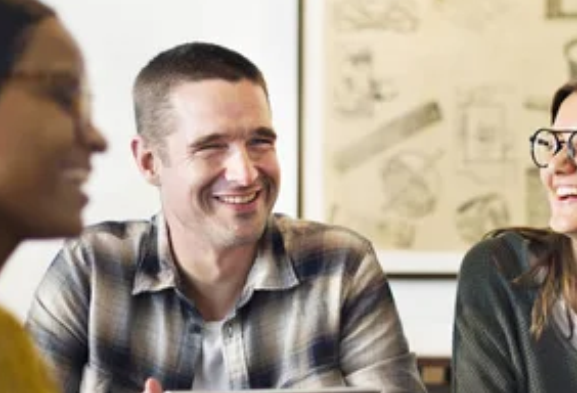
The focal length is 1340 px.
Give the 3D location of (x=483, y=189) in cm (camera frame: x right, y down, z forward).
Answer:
(44, -2, 303)

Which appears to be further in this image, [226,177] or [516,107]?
[516,107]

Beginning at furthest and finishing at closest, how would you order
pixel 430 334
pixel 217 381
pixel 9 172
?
1. pixel 430 334
2. pixel 217 381
3. pixel 9 172

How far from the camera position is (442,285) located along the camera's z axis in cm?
303

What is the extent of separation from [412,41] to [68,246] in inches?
45.2

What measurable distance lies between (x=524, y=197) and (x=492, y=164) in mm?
105

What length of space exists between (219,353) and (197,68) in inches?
18.4

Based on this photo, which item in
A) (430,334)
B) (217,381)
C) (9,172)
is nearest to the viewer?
(9,172)

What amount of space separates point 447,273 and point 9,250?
71.5 inches

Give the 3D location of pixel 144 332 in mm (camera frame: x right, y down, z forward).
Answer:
(-229, 217, 2154)

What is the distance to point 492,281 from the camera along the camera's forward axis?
2246mm

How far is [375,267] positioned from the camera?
223cm

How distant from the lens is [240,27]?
3.10 meters

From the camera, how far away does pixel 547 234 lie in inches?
91.8

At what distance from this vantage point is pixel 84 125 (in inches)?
52.5

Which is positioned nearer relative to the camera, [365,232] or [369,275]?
[369,275]

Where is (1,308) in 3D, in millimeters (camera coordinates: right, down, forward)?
(-244, 95, 1160)

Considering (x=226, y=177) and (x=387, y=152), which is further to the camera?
(x=387, y=152)

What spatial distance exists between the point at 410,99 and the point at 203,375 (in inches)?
43.7

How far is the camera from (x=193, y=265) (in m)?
2.22

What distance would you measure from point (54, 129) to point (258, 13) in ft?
6.10

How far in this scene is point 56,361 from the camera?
2.14 metres

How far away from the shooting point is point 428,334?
3.02m
